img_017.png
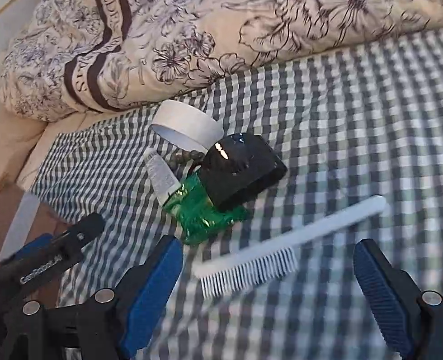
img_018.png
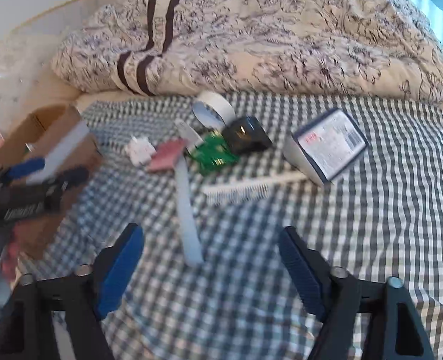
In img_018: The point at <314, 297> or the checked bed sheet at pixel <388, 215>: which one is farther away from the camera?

Between the point at <314, 297> and the checked bed sheet at pixel <388, 215>, the one lying at greater depth is the checked bed sheet at pixel <388, 215>.

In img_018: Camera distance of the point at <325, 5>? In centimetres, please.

The depth at the point at <325, 5> is 42.2 cm.

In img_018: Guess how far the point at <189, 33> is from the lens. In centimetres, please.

From where the picture was taken, the point at <189, 33> is about 61.0 cm away.

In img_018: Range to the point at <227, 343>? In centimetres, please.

From the lens, the point at <227, 343> is about 17.1 cm away.

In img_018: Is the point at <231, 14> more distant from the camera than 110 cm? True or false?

false

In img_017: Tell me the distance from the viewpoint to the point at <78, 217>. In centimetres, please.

From the lens, the point at <78, 217> is about 41.3 cm away.

